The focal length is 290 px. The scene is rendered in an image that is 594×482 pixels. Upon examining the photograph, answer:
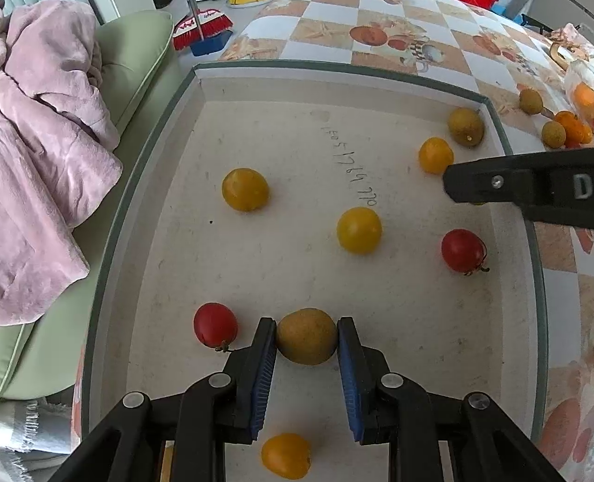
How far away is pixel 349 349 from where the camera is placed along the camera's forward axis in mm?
95

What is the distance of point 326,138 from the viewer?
173mm

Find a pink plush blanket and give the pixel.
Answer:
[10, 157]

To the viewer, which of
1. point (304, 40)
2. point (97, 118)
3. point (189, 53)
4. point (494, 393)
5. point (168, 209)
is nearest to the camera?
point (494, 393)

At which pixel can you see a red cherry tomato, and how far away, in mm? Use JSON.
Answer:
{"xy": [215, 325], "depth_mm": 115}

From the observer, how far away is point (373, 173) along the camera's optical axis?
0.531 ft

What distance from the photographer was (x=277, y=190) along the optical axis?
0.159 m

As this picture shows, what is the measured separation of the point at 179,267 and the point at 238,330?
47 millimetres

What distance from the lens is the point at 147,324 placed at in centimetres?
13.3

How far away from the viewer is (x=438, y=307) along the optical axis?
0.131 m

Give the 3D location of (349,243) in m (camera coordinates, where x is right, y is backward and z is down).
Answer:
(0.024, -0.132, 0.001)

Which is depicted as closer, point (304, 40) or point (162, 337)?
point (162, 337)

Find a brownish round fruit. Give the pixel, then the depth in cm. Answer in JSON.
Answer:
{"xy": [466, 127], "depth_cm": 15.9}

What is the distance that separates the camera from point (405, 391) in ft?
0.231

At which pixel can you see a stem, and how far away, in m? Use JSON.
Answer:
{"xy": [484, 269], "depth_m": 0.136}

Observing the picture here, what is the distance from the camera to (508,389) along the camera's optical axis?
106mm

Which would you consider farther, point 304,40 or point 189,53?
point 189,53

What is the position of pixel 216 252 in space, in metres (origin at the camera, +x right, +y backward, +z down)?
(-0.042, -0.146, 0.006)

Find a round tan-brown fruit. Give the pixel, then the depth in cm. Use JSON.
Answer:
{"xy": [306, 336], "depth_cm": 10.8}

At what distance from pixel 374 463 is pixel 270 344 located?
0.081 m

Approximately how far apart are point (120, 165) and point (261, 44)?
0.928 feet

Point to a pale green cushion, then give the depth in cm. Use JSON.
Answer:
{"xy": [136, 55], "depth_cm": 46.6}

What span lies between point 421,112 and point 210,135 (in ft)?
0.489
